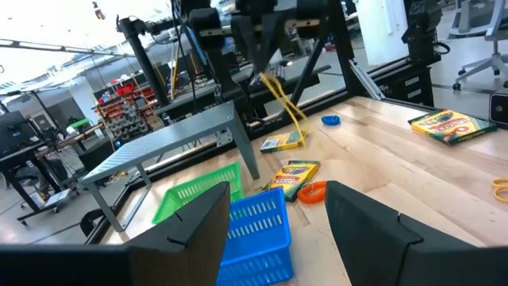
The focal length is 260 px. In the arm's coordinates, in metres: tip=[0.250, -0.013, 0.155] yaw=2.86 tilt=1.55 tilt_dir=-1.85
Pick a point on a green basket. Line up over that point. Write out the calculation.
Green basket: at (184, 191)
Going straight down, the gripper lands: below the picture
Offset right in the picture ≈ -0.213 m
Offset up in the picture ≈ 0.335 m
Picture right, in the arm's axes = (cos(yaw), sin(yaw)) = (cos(2.86), sin(2.86)) = (-0.961, 0.278)
Picture up, in the arm's axes = (-sin(yaw), cos(yaw)) = (-0.278, -0.961)
Move = offset right × picture right + offset up × picture up = -0.213 × (-0.961, 0.278) + 0.335 × (-0.278, -0.961) = (0.112, -0.381) m
Goal = tip + move = (0.250, -0.013) + (0.112, -0.381) = (0.362, -0.394) m
Length of the move = √(0.112² + (-0.381)²) = 0.397 m
Lined up to begin with (within 0.02 m)? 0.397 ≥ 0.02, so no
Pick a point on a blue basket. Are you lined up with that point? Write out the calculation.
Blue basket: at (256, 257)
Going straight down, the gripper lands: below the picture
Offset right in the picture ≈ -0.063 m
Offset up in the picture ≈ 0.109 m
Picture right, in the arm's axes = (cos(yaw), sin(yaw)) = (cos(2.86), sin(2.86)) = (-0.961, 0.278)
Picture up, in the arm's axes = (-sin(yaw), cos(yaw)) = (-0.278, -0.961)
Move = offset right × picture right + offset up × picture up = -0.063 × (-0.961, 0.278) + 0.109 × (-0.278, -0.961) = (0.030, -0.122) m
Goal = tip + move = (0.250, -0.013) + (0.030, -0.122) = (0.280, -0.135) m
Length of the move = √(0.030² + (-0.122)²) = 0.126 m
Lined up (within 0.02 m)? 0.126 ≥ 0.02, so no
